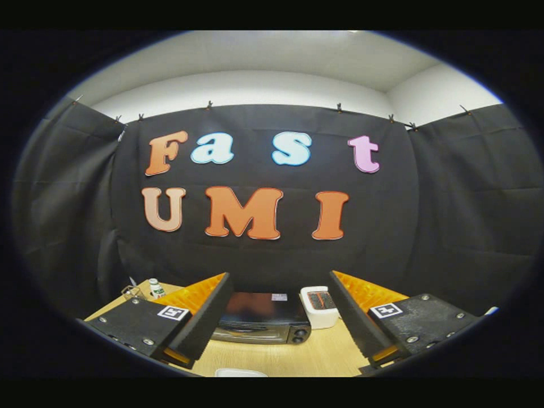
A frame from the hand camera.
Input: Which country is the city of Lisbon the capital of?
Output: Portugal
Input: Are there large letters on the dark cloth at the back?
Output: Yes, large colourful letters are fixed to the dark cloth.
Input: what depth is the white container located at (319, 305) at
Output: 599 mm
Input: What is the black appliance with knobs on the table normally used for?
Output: It is normally used for heating, toasting or baking food.
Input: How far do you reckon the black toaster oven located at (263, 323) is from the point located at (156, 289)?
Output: 529 mm
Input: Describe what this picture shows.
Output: A fisheye view shows two gripper fingers over a wooden table with a black oven and a white container, in front of a black curtain with colourful letters on it.
